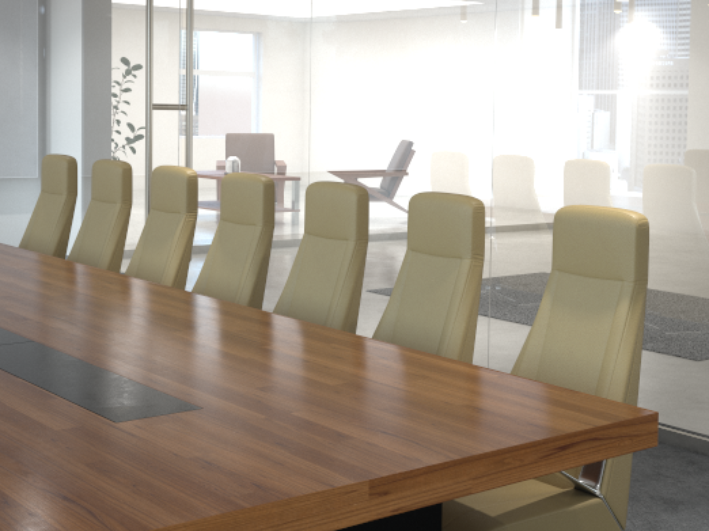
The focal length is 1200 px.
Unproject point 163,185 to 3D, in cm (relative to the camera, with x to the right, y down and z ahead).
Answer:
(-108, -46, 697)

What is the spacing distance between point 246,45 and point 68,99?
11.5 ft

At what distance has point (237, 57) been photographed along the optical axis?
9688 mm

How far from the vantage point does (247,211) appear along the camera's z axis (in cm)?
626

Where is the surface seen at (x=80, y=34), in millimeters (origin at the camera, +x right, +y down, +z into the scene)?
(-2700, -2292, 12101)

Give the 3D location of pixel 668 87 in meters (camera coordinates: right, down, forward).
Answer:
(1.65, -0.93, 6.19)

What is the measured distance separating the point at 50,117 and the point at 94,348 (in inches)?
351

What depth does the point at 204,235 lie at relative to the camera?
1027 centimetres

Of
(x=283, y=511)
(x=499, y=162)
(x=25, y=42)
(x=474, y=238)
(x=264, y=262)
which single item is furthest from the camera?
(x=25, y=42)

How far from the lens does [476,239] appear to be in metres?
4.90

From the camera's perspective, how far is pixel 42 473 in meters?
2.91

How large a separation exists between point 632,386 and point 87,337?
1.99 meters

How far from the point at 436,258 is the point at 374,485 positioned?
229 centimetres

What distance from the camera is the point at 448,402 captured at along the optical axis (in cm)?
357

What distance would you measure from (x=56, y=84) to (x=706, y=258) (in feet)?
27.5

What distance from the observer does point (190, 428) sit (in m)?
3.29

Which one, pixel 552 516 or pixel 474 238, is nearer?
pixel 552 516

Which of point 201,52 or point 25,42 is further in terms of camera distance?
point 25,42

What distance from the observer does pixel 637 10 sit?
6.32 m

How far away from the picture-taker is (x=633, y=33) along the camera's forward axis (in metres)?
6.35

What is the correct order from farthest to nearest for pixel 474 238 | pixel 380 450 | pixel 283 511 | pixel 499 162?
pixel 499 162 > pixel 474 238 > pixel 380 450 > pixel 283 511

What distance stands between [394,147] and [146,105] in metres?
3.27

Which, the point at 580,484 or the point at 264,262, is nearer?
the point at 580,484
